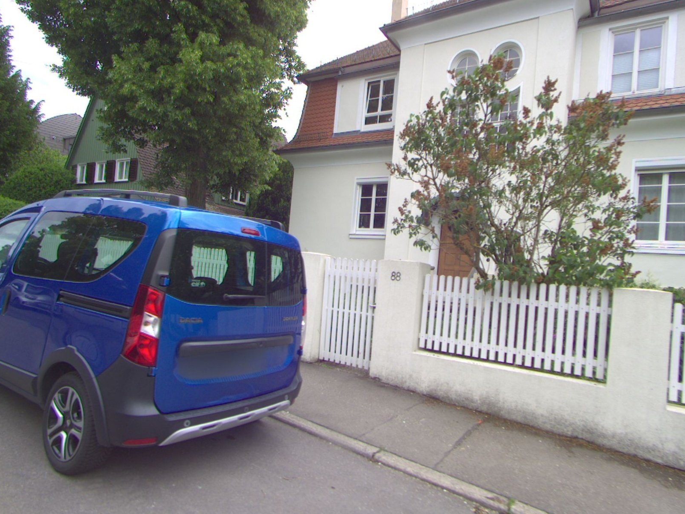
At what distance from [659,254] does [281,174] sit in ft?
52.0

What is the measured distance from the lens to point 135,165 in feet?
67.3

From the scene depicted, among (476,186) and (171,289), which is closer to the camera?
(171,289)

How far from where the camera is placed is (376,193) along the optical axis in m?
13.3

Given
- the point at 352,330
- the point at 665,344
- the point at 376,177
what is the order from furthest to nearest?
the point at 376,177
the point at 352,330
the point at 665,344

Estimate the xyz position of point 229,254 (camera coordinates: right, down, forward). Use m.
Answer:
(-1.02, -0.02, 3.92)

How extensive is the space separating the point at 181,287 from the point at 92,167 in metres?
23.5

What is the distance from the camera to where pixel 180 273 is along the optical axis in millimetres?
2687

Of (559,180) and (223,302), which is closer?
(223,302)

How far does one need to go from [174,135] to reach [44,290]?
366 inches

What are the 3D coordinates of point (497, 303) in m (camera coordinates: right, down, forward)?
(1.87, 0.54, 4.97)

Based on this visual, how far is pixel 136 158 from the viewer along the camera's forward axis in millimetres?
20523

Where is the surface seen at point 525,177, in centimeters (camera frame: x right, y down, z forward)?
(235, -98, 531)

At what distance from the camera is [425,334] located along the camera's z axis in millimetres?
5453

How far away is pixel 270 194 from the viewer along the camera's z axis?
21.0 metres

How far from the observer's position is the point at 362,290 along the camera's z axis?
6.06 metres

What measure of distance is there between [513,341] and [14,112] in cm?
2827

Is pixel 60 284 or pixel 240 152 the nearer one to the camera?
pixel 60 284

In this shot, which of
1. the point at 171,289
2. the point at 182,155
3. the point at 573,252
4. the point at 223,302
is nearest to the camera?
the point at 171,289

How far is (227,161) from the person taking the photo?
39.6ft

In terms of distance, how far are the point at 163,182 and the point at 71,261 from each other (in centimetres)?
1100

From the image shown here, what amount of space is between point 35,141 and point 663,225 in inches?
1304

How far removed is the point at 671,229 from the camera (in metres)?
8.96
